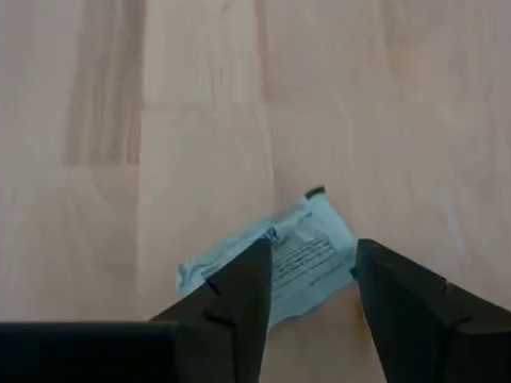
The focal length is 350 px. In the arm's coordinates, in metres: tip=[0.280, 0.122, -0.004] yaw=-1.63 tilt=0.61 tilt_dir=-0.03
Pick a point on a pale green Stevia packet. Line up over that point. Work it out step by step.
Pale green Stevia packet: pixel (280, 259)
Spot straight below the gripper: (311, 252)
Offset right in the picture ≈ -0.010 m
Offset up in the picture ≈ -0.002 m
Picture right, in the arm's axes = (cos(yaw), sin(yaw)) = (cos(-1.63), sin(-1.63)) = (-0.059, -0.998)
Picture up, in the arm's axes = (-sin(yaw), cos(yaw)) = (0.998, -0.059)
Move = offset right * picture right + offset up * picture up = -0.010 * (-0.059, -0.998) + (-0.002) * (0.998, -0.059) = (-0.001, 0.010) m
Target = tip + move = (0.280, 0.122) + (-0.001, 0.010) = (0.279, 0.132) m
Length of the move = sqrt((-0.001)^2 + 0.010^2) = 0.010 m
Lined up before the move (within 0.02 m)? 0.010 < 0.02, so yes
